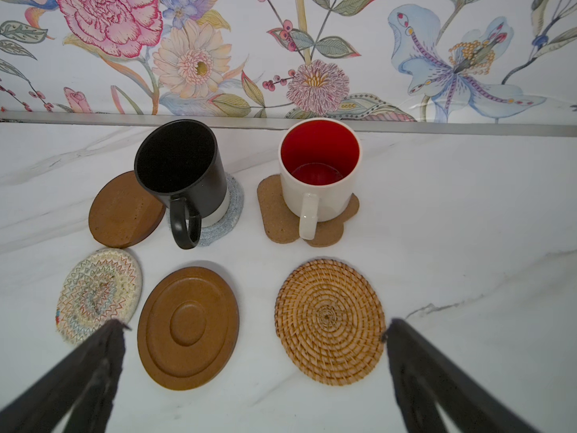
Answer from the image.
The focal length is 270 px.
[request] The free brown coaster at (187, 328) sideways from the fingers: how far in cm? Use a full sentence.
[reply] Seen from the wrist camera, the free brown coaster at (187, 328) is offset from the fingertips by 7.0 cm left.
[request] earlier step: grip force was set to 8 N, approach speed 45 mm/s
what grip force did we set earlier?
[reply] The grip force was set to 8 N.
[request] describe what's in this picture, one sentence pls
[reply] Two mugs and several round coasters sit on a white marble-look surface in front of a floral-patterned backdrop, with dark gripper fingers at the lower edges.
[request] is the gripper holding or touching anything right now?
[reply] No, the gripper isn't holding anything.
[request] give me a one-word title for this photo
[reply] Tabletop
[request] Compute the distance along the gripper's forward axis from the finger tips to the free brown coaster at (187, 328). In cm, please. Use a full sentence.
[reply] The gripper's remaining advance to be level with the free brown coaster at (187, 328) is 12.5 cm.
